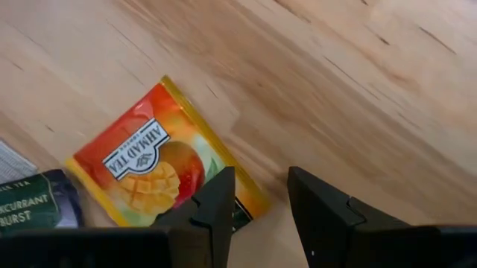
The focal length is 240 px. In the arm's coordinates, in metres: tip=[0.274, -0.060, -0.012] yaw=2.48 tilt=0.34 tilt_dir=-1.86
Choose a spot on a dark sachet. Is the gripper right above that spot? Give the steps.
Dark sachet: pixel (33, 205)
Spot straight below the gripper: (266, 174)
Offset right in the picture ~ -0.114 m
Offset up in the picture ~ -0.018 m
Picture right, in the arm's axes = (cos(yaw), sin(yaw)) = (cos(2.48), sin(2.48)) = (-0.789, 0.614)
Picture up, in the arm's axes = (-sin(yaw), cos(yaw)) = (-0.614, -0.789)
Move = offset right * picture right + offset up * picture up = -0.114 * (-0.789, 0.614) + (-0.018) * (-0.614, -0.789) = (0.101, -0.056) m
New position = tip + move = (0.274, -0.060) + (0.101, -0.056) = (0.375, -0.116) m
Distance to move = sqrt(0.101**2 + (-0.056)**2) = 0.115 m
Lined up (within 0.02 m)? 0.115 >= 0.02, so no
